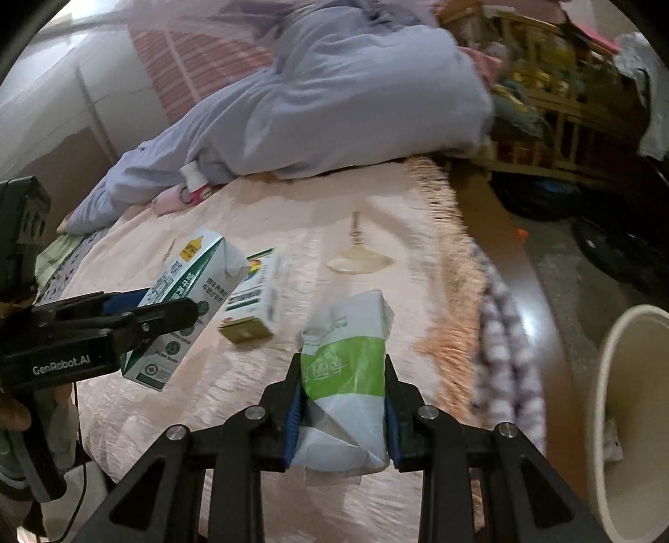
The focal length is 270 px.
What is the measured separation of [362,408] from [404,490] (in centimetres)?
10.1

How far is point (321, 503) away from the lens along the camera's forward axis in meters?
0.12

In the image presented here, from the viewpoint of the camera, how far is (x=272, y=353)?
21.9 centimetres

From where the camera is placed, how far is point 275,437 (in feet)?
0.22

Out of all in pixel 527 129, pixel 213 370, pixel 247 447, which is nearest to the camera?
pixel 247 447

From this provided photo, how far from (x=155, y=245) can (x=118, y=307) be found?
0.40 metres

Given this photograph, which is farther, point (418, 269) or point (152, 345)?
point (418, 269)

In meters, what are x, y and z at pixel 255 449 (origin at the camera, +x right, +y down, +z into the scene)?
(-0.023, 0.051, 0.063)

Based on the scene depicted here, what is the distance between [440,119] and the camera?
0.905 ft

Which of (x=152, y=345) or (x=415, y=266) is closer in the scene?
(x=152, y=345)

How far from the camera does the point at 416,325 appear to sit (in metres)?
0.20

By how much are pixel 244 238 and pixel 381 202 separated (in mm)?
213

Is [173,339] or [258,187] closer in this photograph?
[173,339]

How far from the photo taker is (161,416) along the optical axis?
0.655 ft

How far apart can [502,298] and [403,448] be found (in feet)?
0.53

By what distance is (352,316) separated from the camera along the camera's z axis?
10.6cm

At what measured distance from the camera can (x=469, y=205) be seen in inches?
11.72

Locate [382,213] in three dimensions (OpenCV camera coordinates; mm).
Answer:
(55, -66, 295)

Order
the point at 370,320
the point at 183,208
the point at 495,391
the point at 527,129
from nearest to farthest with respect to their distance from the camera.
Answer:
the point at 370,320 < the point at 495,391 < the point at 527,129 < the point at 183,208

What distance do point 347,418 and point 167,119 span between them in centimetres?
197.6

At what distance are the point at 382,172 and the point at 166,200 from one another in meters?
0.52

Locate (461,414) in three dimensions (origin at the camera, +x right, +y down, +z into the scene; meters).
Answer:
(0.080, 0.088, 0.136)

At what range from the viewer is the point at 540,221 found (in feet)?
2.79
